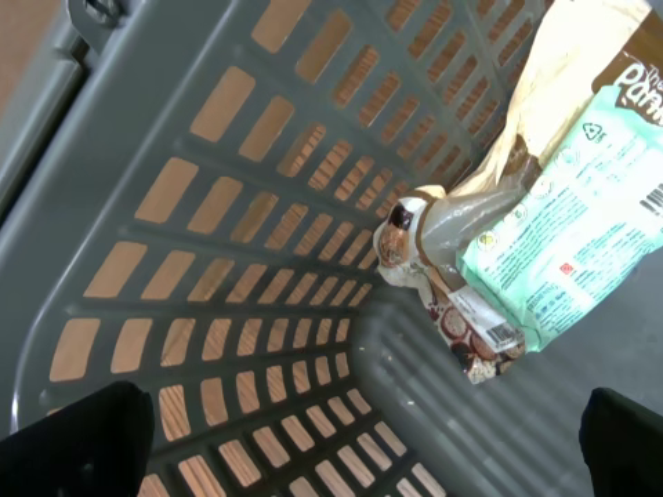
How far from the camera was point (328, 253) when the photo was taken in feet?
0.844

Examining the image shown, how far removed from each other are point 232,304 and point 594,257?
18.7cm

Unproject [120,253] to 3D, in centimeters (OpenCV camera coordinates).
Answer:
(-7.5, 0.2, 16.5)

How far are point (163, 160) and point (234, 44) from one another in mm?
44

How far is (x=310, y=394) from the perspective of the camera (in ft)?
0.931

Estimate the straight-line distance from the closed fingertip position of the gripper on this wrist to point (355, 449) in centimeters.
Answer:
19.6

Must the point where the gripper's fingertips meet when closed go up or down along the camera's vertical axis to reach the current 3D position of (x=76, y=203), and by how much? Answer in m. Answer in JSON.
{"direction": "up", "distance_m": 0.048}

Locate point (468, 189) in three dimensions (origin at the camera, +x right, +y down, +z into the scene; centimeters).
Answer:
(8.5, -3.6, 27.1)

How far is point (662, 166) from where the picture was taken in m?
0.207

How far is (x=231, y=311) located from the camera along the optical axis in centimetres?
23.1

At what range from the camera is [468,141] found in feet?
0.890

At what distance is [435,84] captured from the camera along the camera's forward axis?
0.217 m

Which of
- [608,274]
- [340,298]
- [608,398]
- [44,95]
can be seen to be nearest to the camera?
[608,398]

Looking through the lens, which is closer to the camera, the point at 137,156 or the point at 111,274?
the point at 137,156

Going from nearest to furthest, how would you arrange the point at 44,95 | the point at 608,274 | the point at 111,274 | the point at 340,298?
the point at 44,95
the point at 111,274
the point at 608,274
the point at 340,298

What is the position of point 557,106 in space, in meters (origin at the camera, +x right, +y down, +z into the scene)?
(0.120, -0.075, 0.231)

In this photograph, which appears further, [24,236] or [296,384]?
[296,384]

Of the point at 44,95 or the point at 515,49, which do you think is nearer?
the point at 44,95

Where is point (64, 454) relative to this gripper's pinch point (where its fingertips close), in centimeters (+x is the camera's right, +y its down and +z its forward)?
(-4.8, -0.1, -2.1)

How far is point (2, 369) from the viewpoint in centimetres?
15.8

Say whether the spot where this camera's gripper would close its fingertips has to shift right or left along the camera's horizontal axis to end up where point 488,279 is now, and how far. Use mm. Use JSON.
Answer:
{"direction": "right", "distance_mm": 81}

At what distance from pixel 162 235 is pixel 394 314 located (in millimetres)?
197

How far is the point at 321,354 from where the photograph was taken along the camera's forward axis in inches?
11.99

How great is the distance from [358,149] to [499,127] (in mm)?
114

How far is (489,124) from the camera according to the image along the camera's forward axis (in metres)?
0.271

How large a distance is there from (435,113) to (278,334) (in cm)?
15.3

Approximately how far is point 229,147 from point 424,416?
23.6 cm
